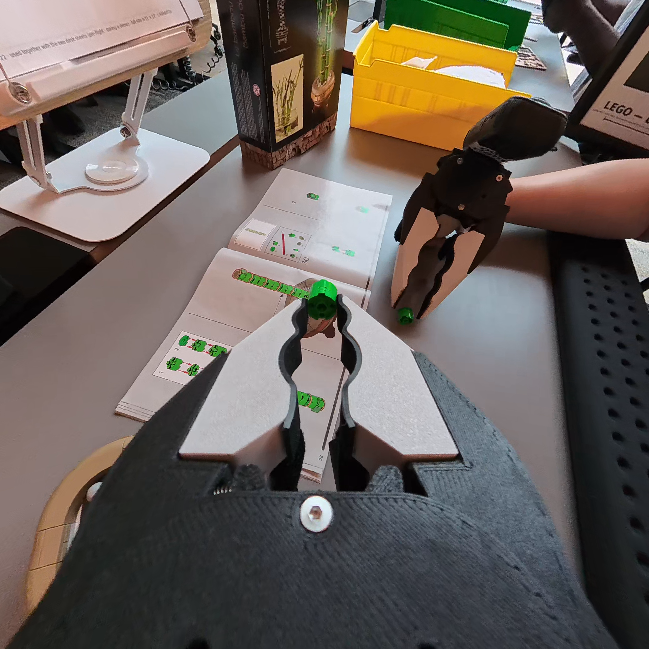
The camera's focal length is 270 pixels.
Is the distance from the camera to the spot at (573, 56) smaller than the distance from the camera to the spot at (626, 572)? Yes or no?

No.

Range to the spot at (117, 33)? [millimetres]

243 mm.

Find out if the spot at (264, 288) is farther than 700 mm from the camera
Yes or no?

No.

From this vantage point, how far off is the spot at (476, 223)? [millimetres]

271 mm.

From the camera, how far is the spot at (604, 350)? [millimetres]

280 mm.

